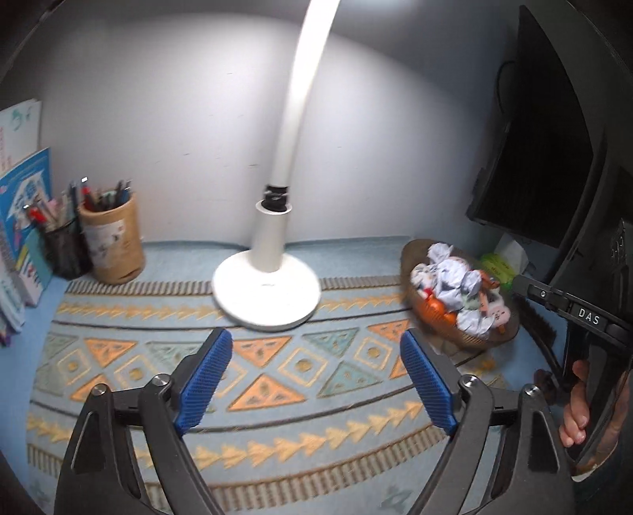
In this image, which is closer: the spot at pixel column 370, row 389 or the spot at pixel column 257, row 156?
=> The spot at pixel column 370, row 389
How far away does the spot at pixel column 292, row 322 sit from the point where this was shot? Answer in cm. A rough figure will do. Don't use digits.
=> Thirty centimetres
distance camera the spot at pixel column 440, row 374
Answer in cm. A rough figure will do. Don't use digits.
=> Seven centimetres
